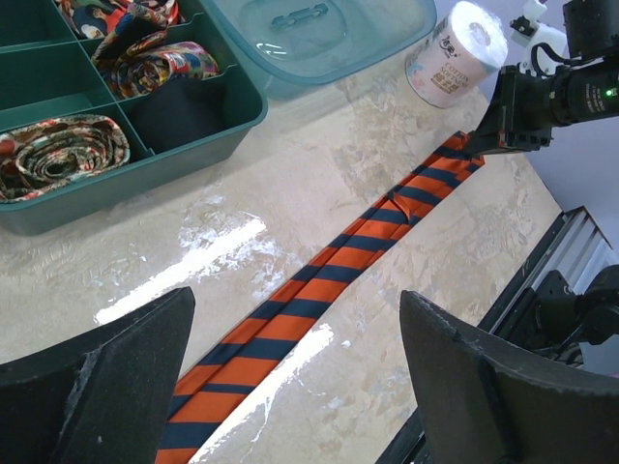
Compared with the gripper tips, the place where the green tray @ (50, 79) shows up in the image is higher.
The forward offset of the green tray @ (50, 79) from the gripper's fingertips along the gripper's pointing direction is 23.1 centimeters.
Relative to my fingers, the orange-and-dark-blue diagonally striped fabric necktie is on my left.
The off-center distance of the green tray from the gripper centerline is 21.6 centimeters left.
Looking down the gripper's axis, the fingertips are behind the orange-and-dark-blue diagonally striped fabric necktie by 7.1 centimeters.
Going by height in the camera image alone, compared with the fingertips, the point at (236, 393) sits lower.
